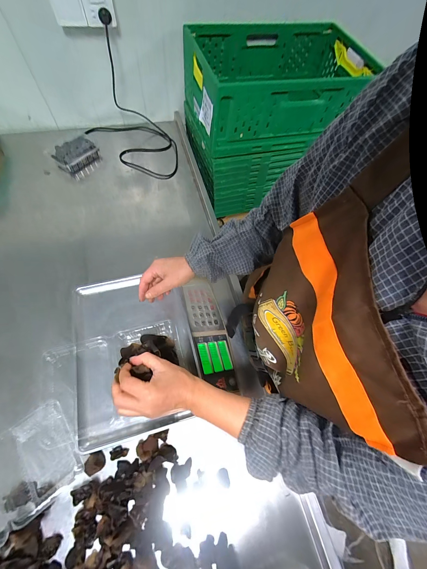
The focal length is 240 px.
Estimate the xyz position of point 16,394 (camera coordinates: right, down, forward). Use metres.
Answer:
(-0.457, 0.255, 0.547)

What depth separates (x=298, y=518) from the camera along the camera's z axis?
493 millimetres

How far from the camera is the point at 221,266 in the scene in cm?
47.4

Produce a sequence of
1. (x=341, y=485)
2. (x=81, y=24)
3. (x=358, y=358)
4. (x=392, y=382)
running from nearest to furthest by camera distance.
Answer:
(x=392, y=382)
(x=358, y=358)
(x=341, y=485)
(x=81, y=24)

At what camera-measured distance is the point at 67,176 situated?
2.861 feet

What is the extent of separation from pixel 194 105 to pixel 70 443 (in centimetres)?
108.9

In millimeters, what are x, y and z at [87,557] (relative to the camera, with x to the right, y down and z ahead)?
(-232, 504, 435)

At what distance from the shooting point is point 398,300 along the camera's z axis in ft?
0.626

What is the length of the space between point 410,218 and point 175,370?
358 millimetres

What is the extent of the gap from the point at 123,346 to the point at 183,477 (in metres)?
0.300

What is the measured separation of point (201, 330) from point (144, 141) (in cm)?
89.5

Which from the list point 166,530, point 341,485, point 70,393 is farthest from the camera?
point 70,393

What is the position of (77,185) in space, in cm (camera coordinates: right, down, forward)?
(-49.6, -36.4, 86.3)

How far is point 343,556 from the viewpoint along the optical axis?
1.042 m

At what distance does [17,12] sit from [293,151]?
953 millimetres

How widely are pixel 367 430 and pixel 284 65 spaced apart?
4.257 feet

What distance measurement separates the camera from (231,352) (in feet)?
1.990

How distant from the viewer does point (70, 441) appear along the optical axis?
51.0 cm

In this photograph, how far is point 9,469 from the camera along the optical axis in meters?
0.489

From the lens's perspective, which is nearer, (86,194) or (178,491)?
(178,491)

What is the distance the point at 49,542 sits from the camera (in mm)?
435

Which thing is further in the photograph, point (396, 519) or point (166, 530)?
point (166, 530)
